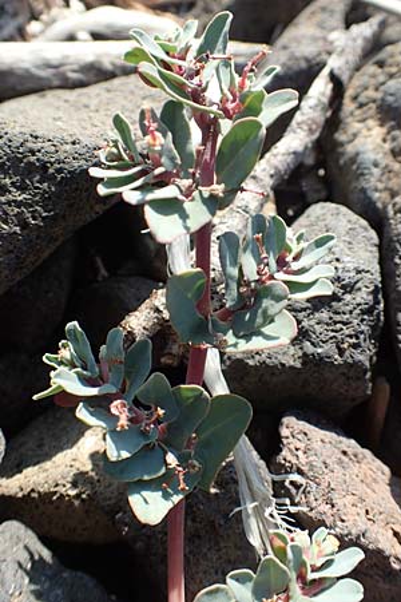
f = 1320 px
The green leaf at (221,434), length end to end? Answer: 2.2 centimetres
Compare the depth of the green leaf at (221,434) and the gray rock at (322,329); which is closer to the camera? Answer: the green leaf
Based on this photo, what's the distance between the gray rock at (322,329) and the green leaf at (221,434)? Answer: 7.7 centimetres
